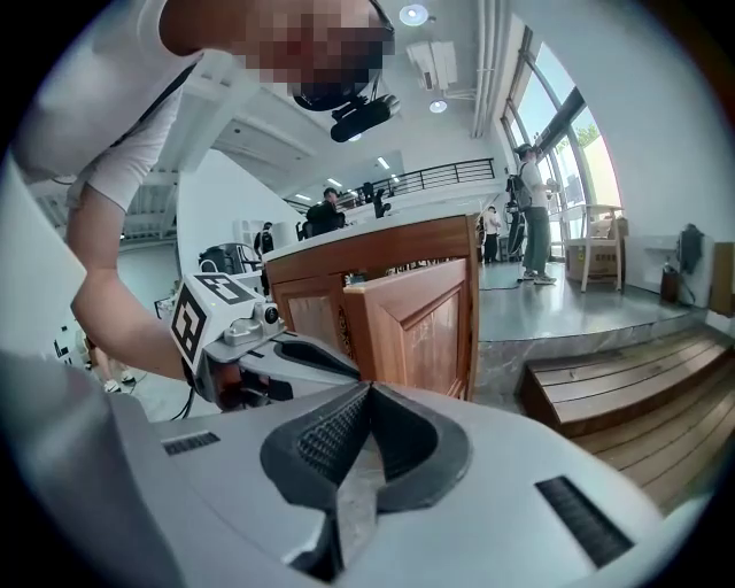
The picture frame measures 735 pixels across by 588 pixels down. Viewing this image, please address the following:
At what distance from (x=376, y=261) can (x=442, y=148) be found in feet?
26.663

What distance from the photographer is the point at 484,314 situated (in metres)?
1.124

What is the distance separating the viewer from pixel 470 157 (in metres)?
5.179

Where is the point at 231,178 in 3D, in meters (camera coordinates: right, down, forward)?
(-3.467, -2.819, 3.074)

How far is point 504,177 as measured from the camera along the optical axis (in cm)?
436.4

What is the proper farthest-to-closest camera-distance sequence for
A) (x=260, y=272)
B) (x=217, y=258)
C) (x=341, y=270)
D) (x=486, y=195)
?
(x=486, y=195) → (x=217, y=258) → (x=260, y=272) → (x=341, y=270)

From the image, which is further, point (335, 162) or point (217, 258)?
point (335, 162)

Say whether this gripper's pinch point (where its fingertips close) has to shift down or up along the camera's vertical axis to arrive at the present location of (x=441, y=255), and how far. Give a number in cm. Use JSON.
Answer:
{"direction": "up", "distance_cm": 12.5}

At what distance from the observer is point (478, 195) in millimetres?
5488

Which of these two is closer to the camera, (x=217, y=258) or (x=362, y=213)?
(x=217, y=258)

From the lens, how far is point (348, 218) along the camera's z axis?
7528 mm

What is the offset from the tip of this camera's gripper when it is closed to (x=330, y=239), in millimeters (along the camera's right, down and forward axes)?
(-98, -187, 310)

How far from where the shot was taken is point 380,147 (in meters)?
6.188

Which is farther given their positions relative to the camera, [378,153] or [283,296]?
[378,153]

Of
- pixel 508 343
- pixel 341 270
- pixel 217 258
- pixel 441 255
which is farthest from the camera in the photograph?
pixel 217 258

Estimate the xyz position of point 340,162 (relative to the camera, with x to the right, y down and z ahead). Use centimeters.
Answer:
(-146.2, -604.7, 682.1)

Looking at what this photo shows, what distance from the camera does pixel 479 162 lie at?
16.721ft

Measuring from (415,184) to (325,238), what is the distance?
760.4 cm

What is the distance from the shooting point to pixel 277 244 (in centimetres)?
55.8

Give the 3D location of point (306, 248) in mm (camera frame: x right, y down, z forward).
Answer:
(-184, -123, 455)

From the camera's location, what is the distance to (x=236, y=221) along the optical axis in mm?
3241

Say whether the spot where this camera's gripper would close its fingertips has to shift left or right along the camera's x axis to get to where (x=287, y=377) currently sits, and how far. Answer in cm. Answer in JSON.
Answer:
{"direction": "left", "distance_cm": 7.7}

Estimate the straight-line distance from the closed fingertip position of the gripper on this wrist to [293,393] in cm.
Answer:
9.9

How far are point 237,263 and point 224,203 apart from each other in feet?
6.901

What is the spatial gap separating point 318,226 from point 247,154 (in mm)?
7788

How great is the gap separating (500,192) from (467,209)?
24.781ft

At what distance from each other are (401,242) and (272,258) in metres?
0.438
